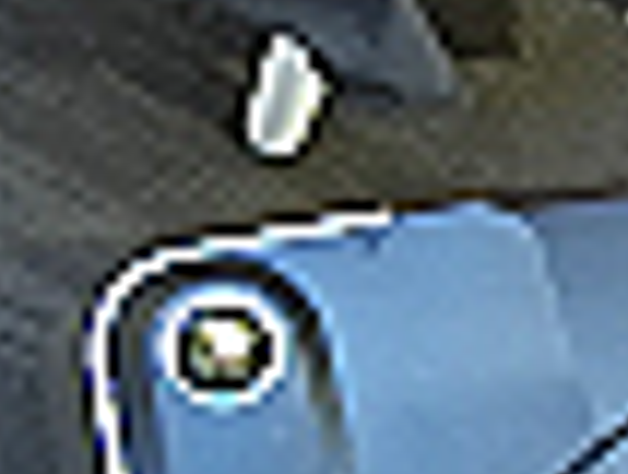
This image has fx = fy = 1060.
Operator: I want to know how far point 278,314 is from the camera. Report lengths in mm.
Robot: 526
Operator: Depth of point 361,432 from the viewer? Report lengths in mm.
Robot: 513
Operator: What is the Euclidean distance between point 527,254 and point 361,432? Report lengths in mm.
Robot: 134
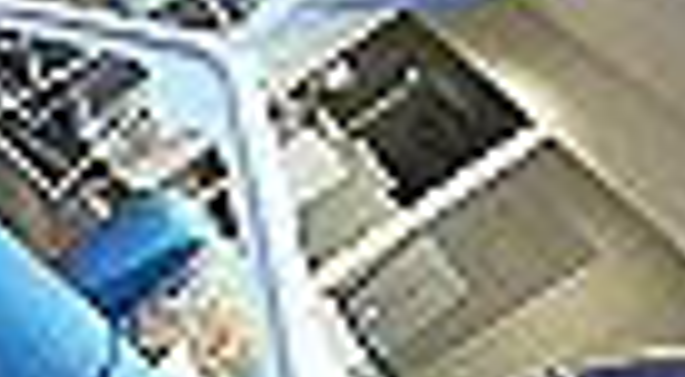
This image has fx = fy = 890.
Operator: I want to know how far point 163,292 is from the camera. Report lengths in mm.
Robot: 1723
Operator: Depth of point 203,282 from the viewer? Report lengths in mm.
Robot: 1755
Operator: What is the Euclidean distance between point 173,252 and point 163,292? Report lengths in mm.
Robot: 82
